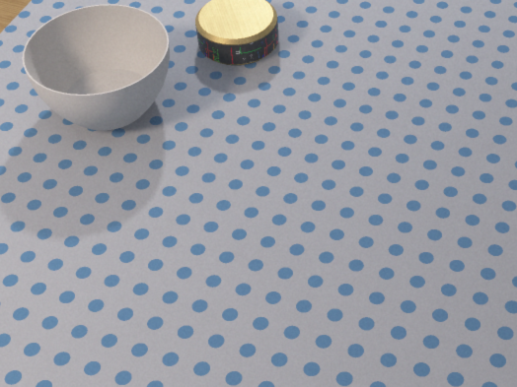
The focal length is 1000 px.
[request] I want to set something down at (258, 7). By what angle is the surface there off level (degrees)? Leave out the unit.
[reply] 0
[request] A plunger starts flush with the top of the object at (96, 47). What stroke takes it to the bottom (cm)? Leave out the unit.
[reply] 6.3
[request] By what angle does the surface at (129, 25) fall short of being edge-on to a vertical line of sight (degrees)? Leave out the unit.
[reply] 12
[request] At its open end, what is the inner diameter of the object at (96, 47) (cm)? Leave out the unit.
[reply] 13.3
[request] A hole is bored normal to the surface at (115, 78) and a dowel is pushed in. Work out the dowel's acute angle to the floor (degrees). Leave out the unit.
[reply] 90
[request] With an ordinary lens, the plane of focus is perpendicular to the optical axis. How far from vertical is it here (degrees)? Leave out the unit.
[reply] 47
